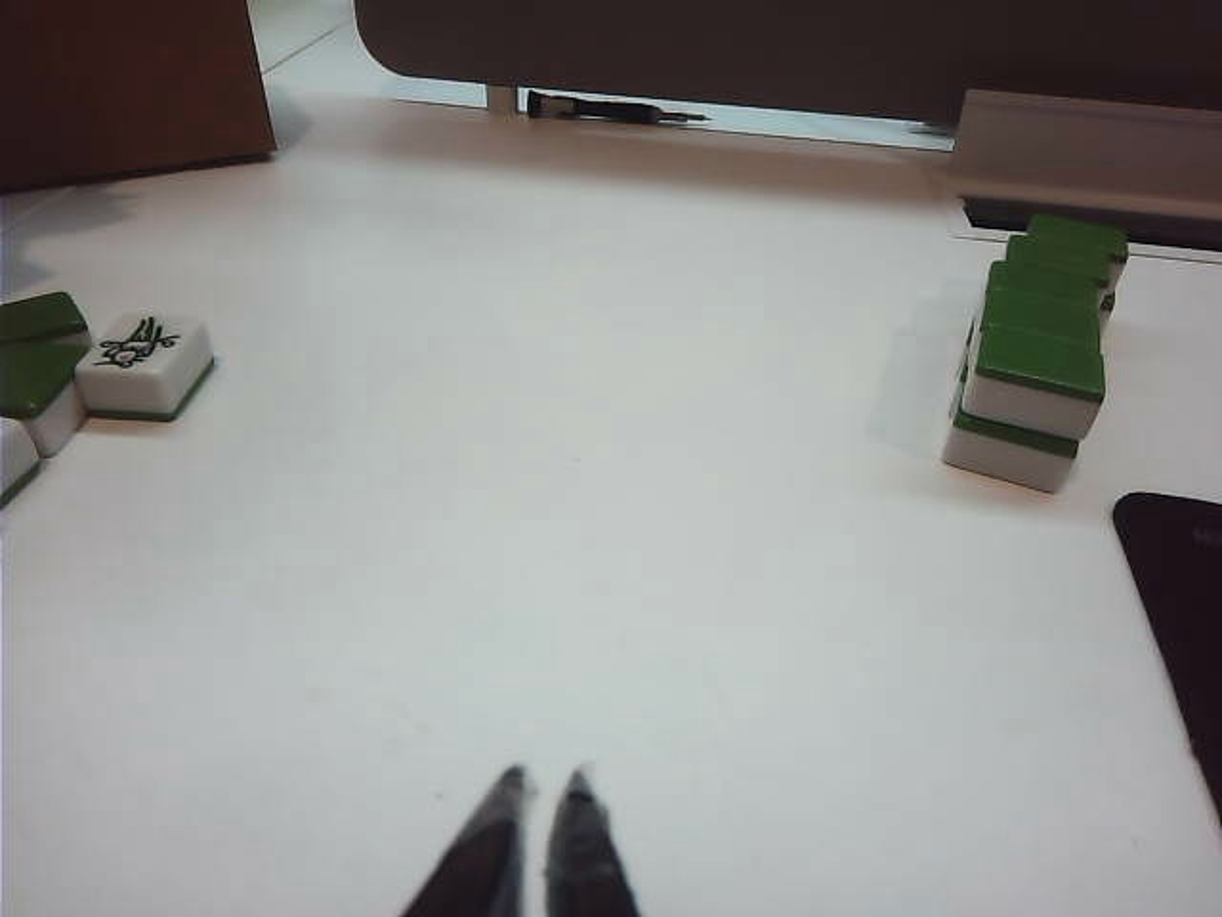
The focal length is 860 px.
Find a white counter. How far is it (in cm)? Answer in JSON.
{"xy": [571, 478], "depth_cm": 31.9}
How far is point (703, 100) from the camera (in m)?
0.62
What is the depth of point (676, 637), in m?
0.26
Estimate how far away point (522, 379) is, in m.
0.37
